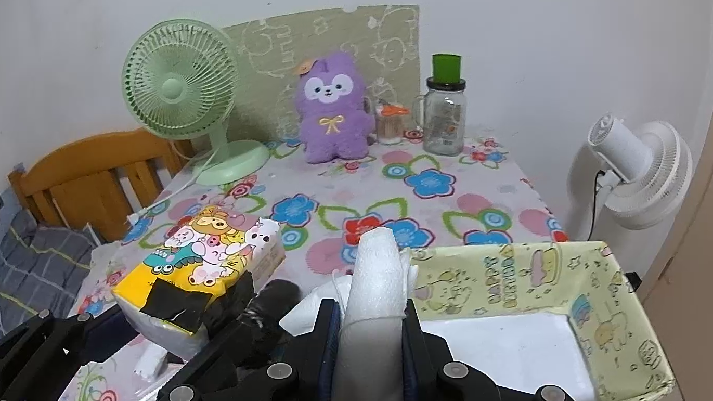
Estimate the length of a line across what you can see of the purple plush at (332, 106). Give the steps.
Real size ~ 12.5 cm
Endpoints: (297, 110), (363, 103)
Size in the image = sqrt((363 - 297)**2 + (110 - 103)**2) = 66 px
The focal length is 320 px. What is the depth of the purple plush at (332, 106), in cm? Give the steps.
Depth = focal length * real size / size in the image = 320 * 12.5 / 66 = 60.6 cm
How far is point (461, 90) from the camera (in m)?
0.509
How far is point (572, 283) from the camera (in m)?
0.255
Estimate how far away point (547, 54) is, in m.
0.566
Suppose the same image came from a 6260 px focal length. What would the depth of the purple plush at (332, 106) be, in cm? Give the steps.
Depth = focal length * real size / size in the image = 6260 * 12.5 / 66 = 1185.6 cm
